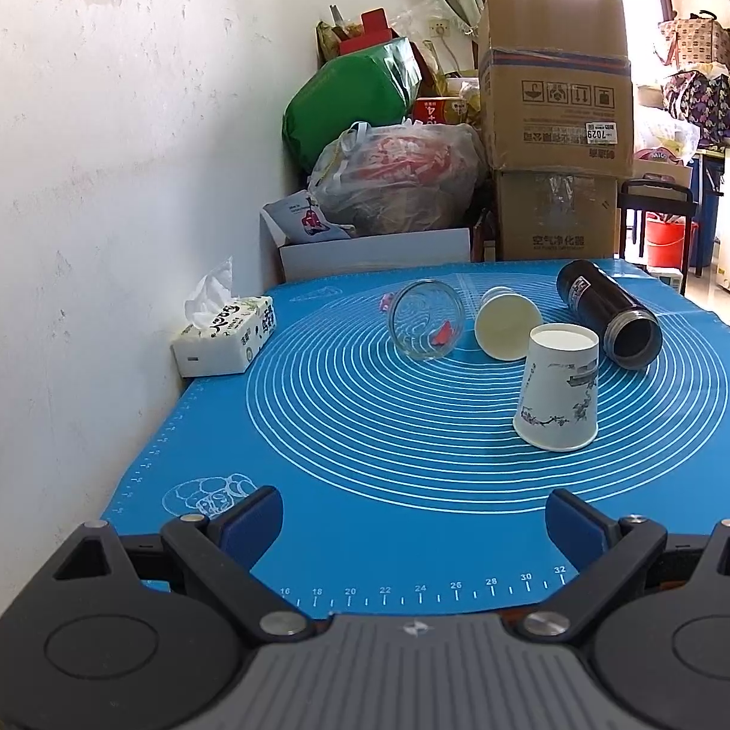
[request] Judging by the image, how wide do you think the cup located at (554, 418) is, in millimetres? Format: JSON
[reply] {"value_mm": 56}
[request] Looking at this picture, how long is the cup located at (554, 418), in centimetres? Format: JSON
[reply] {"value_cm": 10}
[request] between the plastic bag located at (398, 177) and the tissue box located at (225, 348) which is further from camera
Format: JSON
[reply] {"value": "plastic bag"}
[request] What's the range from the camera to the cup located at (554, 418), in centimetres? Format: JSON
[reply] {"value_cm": 31}
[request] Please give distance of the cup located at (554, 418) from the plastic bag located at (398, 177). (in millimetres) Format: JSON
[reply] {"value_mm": 661}
